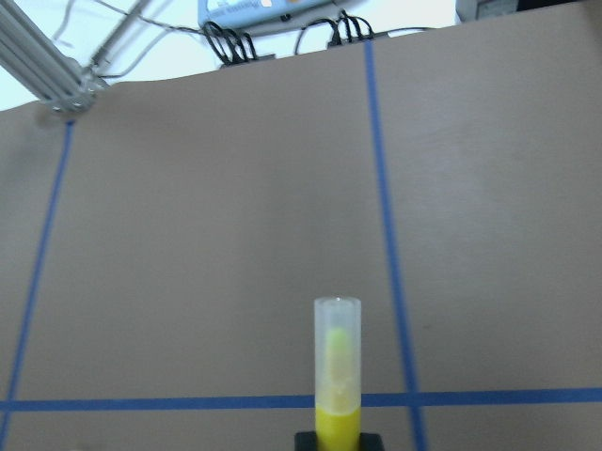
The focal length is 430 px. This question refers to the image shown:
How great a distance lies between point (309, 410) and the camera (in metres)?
0.354

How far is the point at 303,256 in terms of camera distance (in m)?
0.411

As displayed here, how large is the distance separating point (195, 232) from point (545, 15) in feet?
1.432

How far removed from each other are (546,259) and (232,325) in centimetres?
27.8

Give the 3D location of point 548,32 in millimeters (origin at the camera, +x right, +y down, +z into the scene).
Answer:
(259, -201, 452)

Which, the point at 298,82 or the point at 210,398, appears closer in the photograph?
the point at 210,398

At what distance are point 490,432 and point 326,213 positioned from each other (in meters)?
0.226

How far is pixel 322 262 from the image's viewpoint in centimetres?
40.4

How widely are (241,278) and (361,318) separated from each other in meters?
0.120

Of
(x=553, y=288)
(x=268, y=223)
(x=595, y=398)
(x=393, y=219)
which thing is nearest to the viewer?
(x=595, y=398)

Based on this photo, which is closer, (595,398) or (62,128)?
(595,398)

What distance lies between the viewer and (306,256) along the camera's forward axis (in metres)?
0.410

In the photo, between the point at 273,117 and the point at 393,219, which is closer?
the point at 393,219

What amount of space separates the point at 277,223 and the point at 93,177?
0.239m

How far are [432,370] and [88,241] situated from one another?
371 mm

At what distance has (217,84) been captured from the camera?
1.720 feet

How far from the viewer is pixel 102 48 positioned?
76.2 cm

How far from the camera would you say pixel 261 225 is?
1.424 feet

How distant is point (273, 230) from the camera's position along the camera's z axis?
0.428 m

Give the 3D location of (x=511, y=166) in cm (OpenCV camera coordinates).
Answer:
(19.5, -5.3, 40.2)

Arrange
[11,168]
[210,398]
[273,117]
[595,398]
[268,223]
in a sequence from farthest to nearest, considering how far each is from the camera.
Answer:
[11,168]
[273,117]
[268,223]
[210,398]
[595,398]

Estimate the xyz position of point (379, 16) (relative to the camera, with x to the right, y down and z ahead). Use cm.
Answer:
(11.8, -31.3, 65.4)

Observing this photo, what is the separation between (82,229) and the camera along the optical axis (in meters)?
0.481
